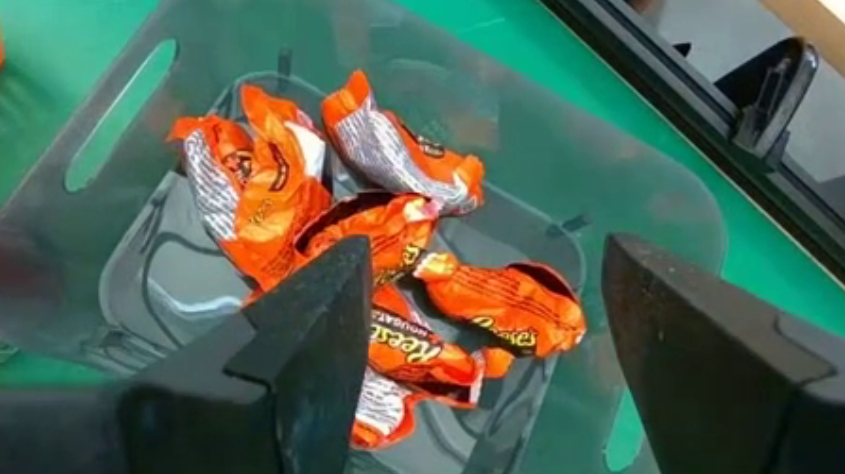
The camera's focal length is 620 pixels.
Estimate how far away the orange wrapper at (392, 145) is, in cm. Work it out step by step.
True size ≈ 7.5 cm
Opposite edges: (327, 96), (473, 206)
Size in pixels = sqrt((473 - 327)^2 + (206 - 96)^2) = 183 px
Distance = focal length * true size / size in pixels = 620 * 7.5 / 183 = 25.4 cm
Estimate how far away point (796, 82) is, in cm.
29.4
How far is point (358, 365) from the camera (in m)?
0.10
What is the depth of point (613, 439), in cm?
20.3
